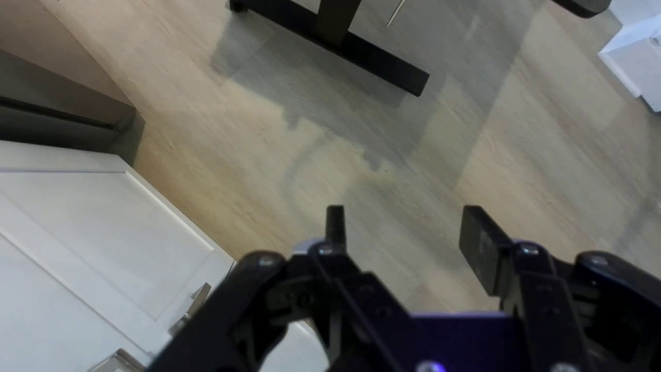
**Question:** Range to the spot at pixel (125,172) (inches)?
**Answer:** 35.7

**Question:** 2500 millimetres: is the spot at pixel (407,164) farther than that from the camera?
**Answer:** Nope.

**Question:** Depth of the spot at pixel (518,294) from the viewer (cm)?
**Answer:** 9.7

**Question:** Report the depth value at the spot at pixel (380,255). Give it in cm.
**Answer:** 118.5

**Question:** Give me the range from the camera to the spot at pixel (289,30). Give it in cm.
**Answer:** 111.2

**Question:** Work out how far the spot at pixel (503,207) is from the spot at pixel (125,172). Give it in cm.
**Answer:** 109.9

